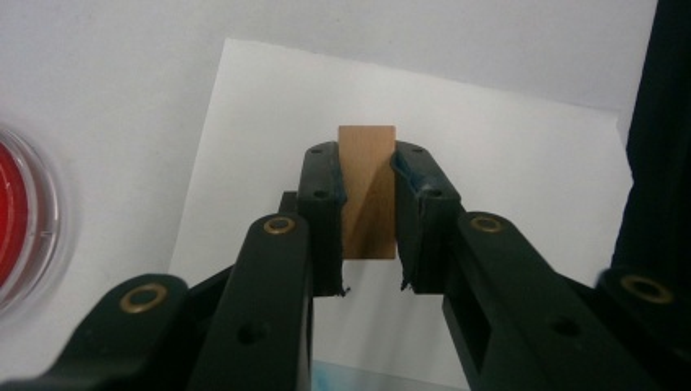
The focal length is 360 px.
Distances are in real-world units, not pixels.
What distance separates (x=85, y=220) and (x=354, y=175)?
0.344ft

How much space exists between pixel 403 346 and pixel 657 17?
159 millimetres

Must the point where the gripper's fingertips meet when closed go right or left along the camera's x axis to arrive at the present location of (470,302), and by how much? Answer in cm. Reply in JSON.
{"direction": "right", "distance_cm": 2.3}

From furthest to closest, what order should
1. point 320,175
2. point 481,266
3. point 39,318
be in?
point 39,318 → point 320,175 → point 481,266

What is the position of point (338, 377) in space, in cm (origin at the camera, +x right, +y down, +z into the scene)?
(-0.3, 6.4, 12.5)

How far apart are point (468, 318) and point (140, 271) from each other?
11.4 centimetres

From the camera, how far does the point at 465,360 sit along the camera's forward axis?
0.245 feet

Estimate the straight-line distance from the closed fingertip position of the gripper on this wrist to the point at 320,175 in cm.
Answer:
2.1

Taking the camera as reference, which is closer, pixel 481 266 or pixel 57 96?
pixel 481 266

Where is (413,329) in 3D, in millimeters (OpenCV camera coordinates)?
(24, 48, 126)

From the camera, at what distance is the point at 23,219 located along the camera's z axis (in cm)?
11.8

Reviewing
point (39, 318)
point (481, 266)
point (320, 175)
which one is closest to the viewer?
point (481, 266)

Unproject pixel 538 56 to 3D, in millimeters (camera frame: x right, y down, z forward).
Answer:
(75, -54, 136)

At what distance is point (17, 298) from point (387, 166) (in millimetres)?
138

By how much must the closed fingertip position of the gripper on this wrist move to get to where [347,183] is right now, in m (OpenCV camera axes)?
(-0.004, 0.001, -0.006)

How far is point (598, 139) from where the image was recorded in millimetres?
132

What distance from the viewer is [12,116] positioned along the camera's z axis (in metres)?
0.135

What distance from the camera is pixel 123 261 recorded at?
0.129m

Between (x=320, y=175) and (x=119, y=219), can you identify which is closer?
(x=320, y=175)

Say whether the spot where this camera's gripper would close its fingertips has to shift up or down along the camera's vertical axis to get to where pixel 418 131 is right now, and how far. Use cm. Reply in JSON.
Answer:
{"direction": "up", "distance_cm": 2.0}

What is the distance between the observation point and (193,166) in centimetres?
13.3

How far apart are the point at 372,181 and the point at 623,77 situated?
0.368 ft

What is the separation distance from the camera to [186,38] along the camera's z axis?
0.138 meters

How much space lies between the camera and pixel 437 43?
0.137m

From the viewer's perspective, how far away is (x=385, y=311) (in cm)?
12.7

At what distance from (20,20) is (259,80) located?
0.323 feet
